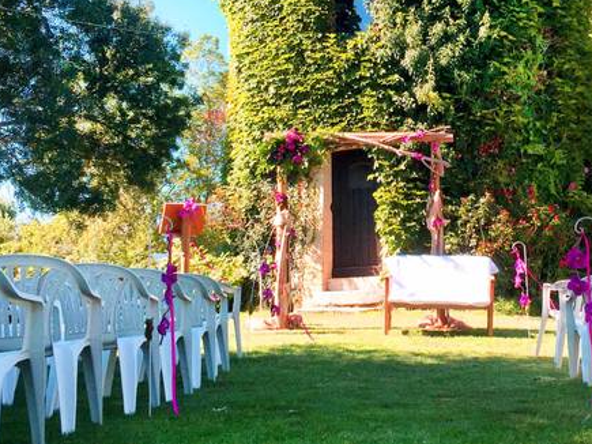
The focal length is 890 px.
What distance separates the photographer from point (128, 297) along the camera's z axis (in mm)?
5648

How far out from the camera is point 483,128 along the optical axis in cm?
1353

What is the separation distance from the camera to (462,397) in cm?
545

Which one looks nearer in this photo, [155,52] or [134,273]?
[134,273]

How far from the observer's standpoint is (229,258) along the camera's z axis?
1502cm

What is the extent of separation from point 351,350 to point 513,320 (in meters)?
4.01

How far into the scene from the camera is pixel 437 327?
34.1ft

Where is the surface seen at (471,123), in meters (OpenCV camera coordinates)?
(2.72, -1.53, 13.57)

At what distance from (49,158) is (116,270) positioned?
357 inches

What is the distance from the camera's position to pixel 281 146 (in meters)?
13.0

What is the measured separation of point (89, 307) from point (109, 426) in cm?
63

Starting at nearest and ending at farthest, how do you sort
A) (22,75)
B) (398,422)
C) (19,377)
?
(398,422), (19,377), (22,75)

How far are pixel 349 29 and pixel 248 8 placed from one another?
1734 millimetres

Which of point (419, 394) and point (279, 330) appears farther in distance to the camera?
point (279, 330)

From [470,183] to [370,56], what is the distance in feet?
8.39

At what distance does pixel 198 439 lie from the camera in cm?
430

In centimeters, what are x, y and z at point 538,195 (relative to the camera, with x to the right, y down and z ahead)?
(379, -41, 1358)

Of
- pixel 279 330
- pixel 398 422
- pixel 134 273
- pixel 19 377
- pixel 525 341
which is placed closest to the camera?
pixel 398 422

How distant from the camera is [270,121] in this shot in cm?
1448

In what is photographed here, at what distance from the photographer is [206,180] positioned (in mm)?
25737

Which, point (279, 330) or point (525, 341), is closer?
point (525, 341)

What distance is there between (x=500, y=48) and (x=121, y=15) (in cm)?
615

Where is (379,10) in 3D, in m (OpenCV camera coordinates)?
(1.31, -3.36, 13.97)
